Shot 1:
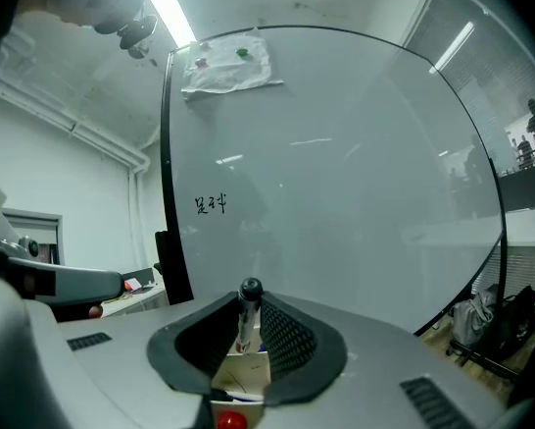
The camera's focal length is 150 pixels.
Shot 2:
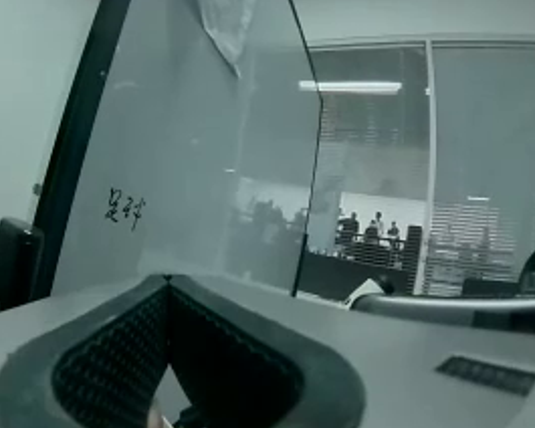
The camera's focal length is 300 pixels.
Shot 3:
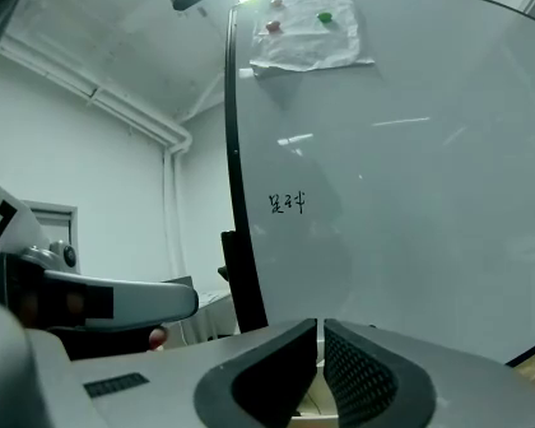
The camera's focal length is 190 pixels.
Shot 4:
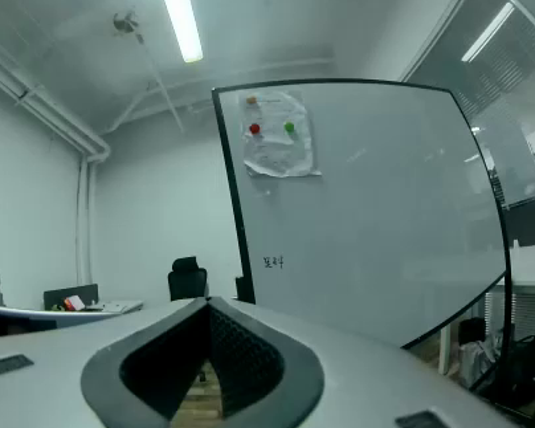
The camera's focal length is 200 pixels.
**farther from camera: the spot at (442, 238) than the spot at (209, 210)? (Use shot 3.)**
Nope.

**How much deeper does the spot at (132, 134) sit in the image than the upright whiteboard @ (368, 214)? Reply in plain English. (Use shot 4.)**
by 182 cm

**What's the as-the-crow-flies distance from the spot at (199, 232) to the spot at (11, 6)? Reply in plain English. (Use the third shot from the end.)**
It's about 212 cm.

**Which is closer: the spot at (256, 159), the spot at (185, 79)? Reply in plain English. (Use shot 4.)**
The spot at (256, 159) is closer to the camera.

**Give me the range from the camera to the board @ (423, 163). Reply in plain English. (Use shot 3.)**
I'd estimate 20 cm.

